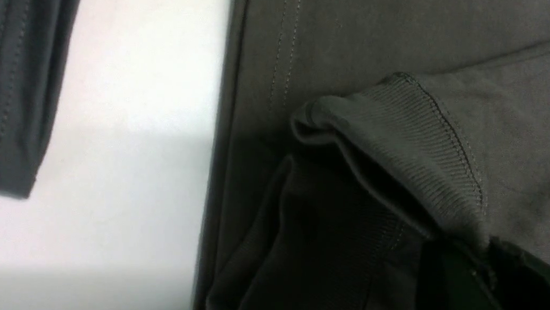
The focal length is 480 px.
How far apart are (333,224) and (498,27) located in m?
0.14

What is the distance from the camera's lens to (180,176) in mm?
182

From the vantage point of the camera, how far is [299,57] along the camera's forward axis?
0.20m

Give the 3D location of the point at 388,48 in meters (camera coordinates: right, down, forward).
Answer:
(0.052, -0.049, 0.220)

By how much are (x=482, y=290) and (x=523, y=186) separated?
0.571ft

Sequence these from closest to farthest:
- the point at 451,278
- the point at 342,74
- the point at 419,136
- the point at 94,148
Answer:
the point at 451,278 < the point at 419,136 < the point at 94,148 < the point at 342,74

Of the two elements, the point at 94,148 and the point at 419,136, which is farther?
the point at 94,148

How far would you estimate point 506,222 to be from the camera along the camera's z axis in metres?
0.24

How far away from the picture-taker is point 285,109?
19.8cm

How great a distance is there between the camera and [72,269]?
16.5 centimetres

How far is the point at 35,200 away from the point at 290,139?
9.5cm

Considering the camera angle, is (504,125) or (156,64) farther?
(504,125)

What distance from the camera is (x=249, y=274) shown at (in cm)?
18.4

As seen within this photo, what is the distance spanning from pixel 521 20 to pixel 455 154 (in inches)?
6.31

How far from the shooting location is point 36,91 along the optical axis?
0.522 ft

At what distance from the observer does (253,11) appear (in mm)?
200

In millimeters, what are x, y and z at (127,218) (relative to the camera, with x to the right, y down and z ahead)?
(-53, 23, 174)

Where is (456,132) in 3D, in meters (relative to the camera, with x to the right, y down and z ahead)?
(0.053, -0.007, 0.141)

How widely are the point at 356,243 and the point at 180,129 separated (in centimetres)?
8.3

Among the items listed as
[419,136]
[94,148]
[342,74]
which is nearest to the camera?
[419,136]

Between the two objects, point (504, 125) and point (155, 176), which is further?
point (504, 125)

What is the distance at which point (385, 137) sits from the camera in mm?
128

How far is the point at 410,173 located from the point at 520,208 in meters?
0.15
